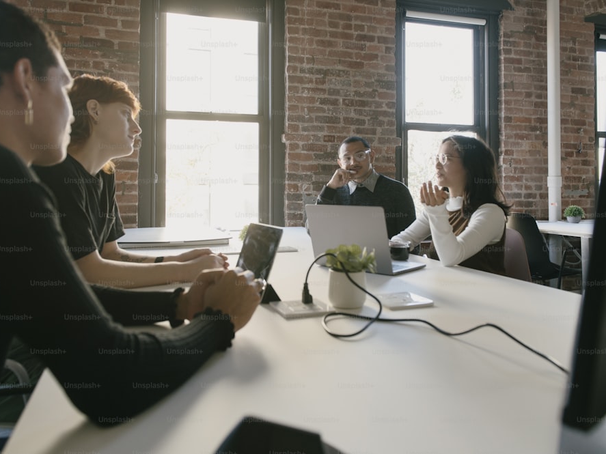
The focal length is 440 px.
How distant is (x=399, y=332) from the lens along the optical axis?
3.36 feet

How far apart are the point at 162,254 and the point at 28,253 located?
5.07 ft

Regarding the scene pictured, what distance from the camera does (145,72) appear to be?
11.6ft

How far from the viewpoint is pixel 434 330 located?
1037 mm

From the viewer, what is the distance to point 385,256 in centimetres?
169

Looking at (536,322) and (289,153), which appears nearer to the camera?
(536,322)

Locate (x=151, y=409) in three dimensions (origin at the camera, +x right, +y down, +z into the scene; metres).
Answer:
(-0.23, 0.28, 0.67)

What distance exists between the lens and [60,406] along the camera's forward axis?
0.69 m

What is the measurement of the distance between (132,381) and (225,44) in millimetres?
3614

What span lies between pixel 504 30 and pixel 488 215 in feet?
10.1

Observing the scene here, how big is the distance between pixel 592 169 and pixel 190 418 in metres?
5.05

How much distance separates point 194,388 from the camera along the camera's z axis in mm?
740

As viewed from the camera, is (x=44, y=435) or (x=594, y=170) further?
(x=594, y=170)

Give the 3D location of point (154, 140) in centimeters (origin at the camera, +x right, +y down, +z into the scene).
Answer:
(-121, -71, 360)

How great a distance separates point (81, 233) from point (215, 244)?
1114 mm

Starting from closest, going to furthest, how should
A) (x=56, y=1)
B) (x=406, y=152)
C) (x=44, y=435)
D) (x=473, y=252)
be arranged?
(x=44, y=435) → (x=473, y=252) → (x=56, y=1) → (x=406, y=152)

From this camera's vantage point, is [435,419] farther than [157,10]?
No

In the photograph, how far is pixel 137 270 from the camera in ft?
4.89

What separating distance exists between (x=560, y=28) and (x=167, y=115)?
387 cm

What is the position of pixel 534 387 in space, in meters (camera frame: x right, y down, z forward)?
(0.38, 0.27, 0.75)

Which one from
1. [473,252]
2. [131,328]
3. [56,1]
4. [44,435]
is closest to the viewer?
[44,435]

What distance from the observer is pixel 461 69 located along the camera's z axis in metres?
4.40

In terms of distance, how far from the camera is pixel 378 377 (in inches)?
30.8
